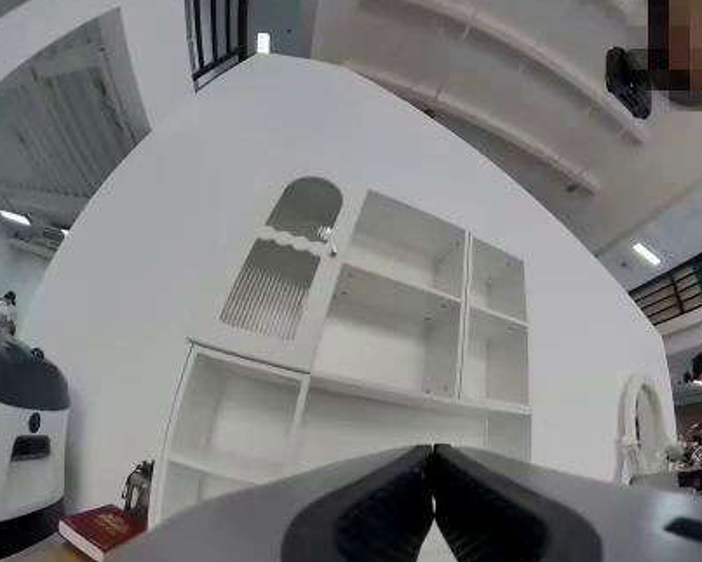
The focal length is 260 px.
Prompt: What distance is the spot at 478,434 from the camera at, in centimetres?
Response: I'd estimate 82.0 cm.

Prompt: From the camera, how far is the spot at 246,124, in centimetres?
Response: Maybe 147.6 cm.

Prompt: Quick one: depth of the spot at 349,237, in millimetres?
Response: I'd estimate 794 mm.

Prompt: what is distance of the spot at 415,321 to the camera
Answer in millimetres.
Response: Roughly 977 mm.

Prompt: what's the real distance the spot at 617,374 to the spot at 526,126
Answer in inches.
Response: Just about 191.4 in.

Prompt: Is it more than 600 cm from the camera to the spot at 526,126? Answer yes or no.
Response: No

